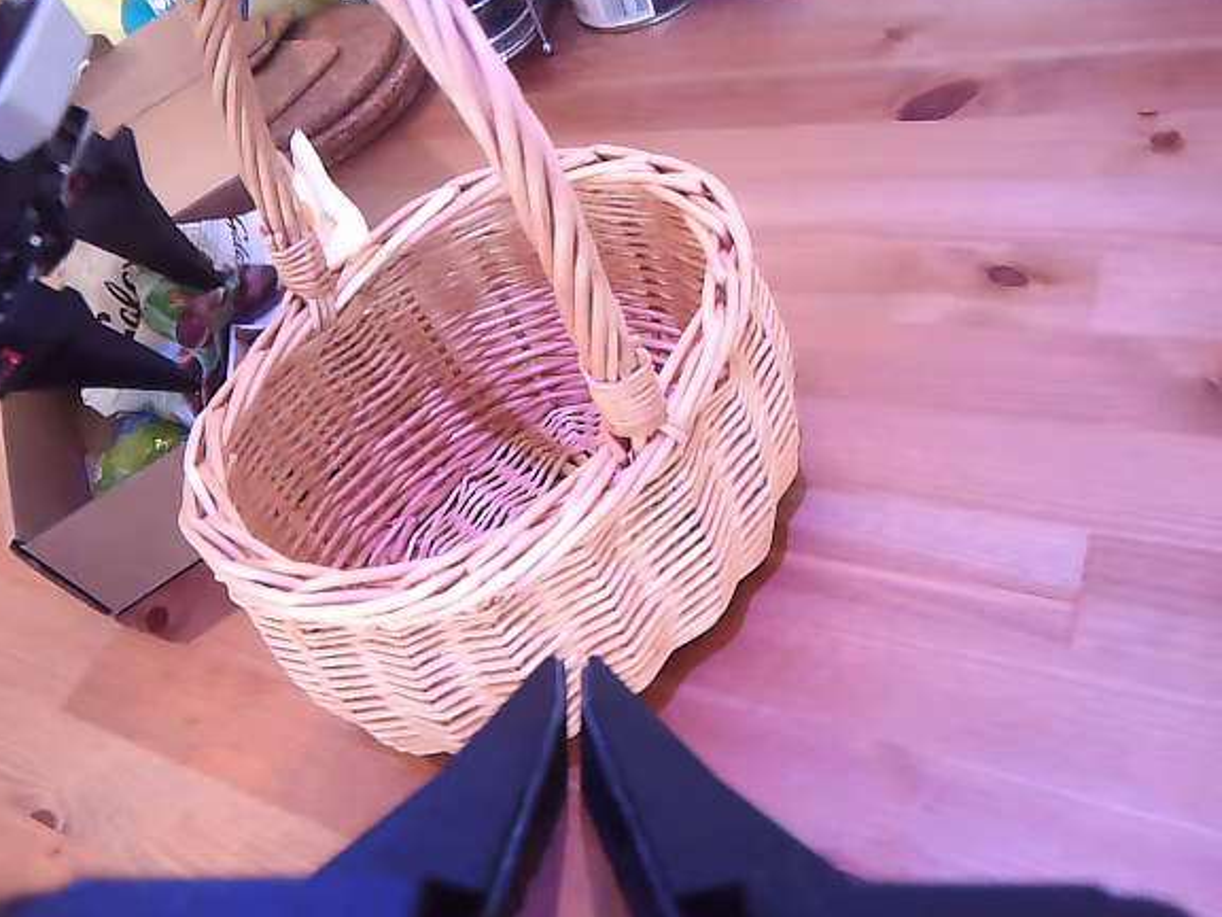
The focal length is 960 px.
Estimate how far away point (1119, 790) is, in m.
0.282
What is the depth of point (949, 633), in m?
0.328
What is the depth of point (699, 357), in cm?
28.7
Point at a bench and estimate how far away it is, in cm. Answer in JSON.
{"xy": [968, 395], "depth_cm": 38.3}
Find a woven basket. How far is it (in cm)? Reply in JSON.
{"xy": [501, 461], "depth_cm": 43.1}
